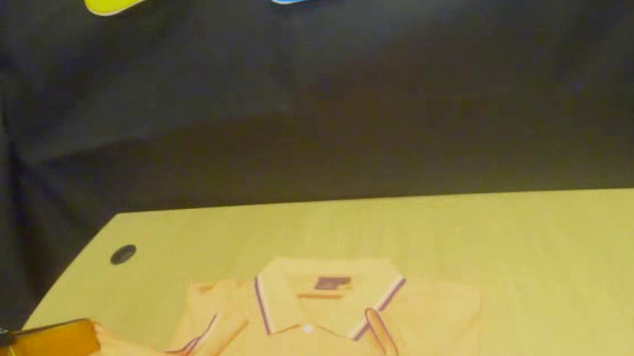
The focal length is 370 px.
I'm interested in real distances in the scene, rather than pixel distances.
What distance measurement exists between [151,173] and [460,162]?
528mm

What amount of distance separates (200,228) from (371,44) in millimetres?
409

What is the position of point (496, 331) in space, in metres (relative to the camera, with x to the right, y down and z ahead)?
(0.165, 0.165, 0.279)

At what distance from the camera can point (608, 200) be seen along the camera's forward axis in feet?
1.386

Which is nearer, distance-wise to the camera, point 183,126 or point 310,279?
point 310,279

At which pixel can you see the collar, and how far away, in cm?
(328, 290), 38.2 cm

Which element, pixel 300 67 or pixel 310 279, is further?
pixel 300 67

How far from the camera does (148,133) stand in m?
0.571

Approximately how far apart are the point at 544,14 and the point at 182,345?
605mm

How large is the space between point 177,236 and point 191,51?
329mm

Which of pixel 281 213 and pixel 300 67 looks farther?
pixel 281 213

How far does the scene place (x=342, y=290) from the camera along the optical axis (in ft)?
1.240

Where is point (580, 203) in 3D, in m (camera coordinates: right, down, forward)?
(0.392, 0.033, 0.434)

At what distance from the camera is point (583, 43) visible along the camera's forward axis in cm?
34.0

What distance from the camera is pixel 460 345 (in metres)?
0.274

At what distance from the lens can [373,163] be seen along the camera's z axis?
1.707 feet

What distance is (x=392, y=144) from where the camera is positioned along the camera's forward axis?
49.6cm

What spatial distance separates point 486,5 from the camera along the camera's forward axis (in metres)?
0.356
